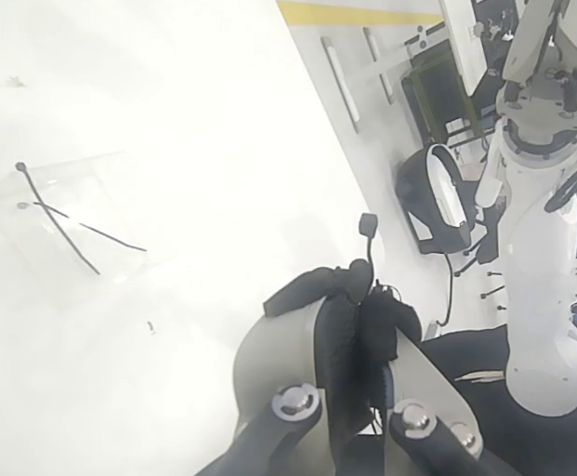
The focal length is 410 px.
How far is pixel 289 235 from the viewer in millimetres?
598

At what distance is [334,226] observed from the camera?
699 mm

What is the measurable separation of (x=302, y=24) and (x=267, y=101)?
187.2cm

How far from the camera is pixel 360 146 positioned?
2501mm

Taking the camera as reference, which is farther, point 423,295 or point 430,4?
point 430,4

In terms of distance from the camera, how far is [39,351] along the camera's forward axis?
326 millimetres

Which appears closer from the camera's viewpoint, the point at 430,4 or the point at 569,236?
the point at 569,236

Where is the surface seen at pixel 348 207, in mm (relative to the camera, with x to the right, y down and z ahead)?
(116, -48, 753)

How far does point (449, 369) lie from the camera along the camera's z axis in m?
0.788

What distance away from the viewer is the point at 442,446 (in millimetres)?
73

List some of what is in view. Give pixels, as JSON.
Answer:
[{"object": "clear flat tray", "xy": [99, 170]}]

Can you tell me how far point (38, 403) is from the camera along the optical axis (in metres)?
0.312

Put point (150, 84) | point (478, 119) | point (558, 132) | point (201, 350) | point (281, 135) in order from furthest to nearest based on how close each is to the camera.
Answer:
point (478, 119)
point (281, 135)
point (150, 84)
point (201, 350)
point (558, 132)

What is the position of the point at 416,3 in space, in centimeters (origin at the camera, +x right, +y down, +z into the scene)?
(130.5, -220.8, 430.7)

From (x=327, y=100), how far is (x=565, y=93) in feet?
6.932

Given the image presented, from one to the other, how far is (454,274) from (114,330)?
3.202 meters

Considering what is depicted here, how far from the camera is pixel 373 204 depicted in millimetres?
2441

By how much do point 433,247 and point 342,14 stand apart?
153.7 cm
